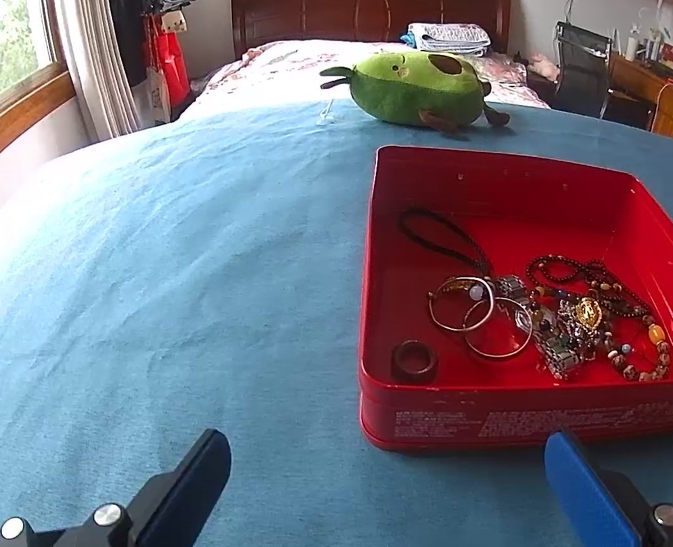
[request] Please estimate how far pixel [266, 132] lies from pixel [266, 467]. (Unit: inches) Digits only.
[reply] 18.2
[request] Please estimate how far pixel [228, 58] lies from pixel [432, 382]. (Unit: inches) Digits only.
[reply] 107.9
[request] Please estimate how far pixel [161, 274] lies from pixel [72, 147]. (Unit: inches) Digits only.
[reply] 67.3
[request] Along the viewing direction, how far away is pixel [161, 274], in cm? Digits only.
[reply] 32.7
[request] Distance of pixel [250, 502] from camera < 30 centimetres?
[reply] Yes.
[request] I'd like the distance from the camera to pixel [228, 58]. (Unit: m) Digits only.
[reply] 2.338
